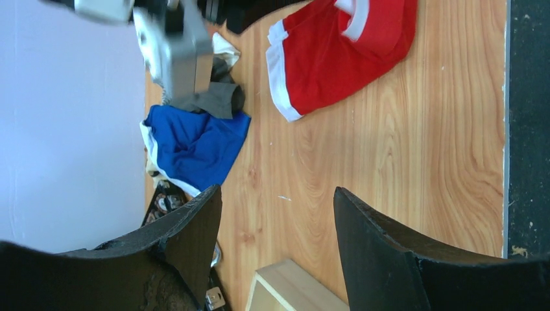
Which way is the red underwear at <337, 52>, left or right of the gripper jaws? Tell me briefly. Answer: Pretty sure it's right.
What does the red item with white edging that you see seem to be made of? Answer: Fabric
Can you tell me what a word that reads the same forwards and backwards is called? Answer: A palindrome
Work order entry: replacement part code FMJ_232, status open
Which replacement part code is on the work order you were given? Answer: The replacement part code is FMJ_232.
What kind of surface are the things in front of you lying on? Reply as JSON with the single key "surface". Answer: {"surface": "light brown wood-grain surface"}
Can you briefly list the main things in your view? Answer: Red and white cloth, blue and white cloth, grey cloth, pale open box, blurry black-and-white device, black gripper fingers
